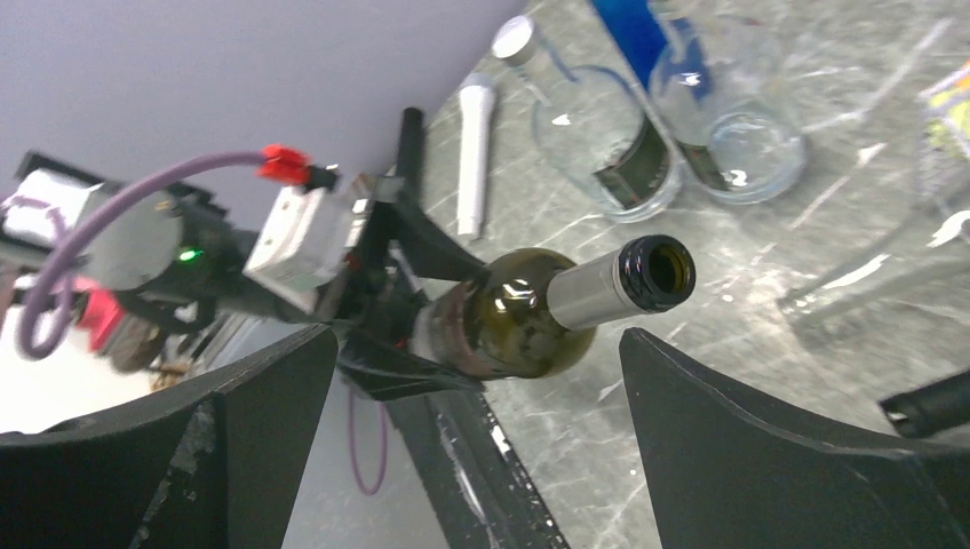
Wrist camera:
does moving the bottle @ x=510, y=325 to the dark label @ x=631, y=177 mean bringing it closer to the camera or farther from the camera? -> farther
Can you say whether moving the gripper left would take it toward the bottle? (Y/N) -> N
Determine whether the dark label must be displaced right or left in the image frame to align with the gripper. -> left
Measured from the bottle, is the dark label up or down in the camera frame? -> up
